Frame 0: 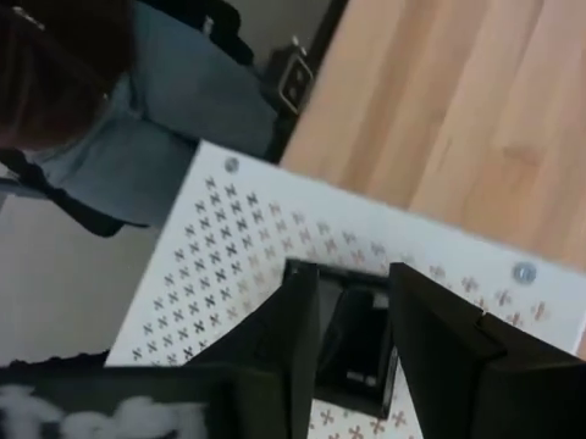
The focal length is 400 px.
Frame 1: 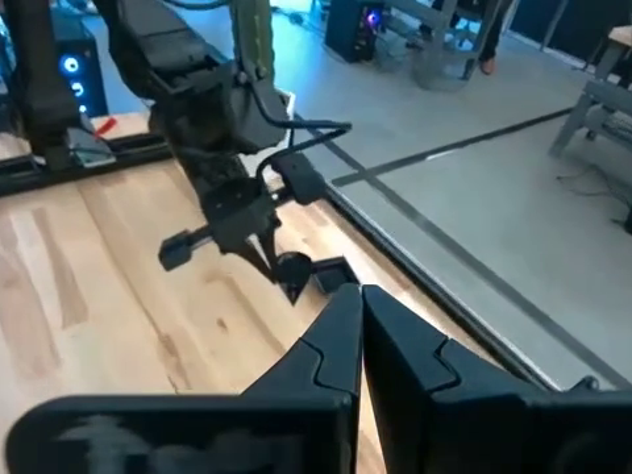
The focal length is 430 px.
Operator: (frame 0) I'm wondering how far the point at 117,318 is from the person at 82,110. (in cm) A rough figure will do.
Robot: about 92 centimeters
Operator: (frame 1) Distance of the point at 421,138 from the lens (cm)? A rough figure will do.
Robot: about 291 centimeters
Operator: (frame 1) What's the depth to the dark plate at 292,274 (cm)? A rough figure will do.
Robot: about 55 centimeters
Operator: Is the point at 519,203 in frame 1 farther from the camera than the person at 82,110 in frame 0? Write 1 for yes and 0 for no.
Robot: 1
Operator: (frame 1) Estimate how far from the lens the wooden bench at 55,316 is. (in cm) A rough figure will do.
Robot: about 52 centimeters
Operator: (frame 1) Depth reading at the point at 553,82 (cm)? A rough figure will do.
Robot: about 419 centimeters
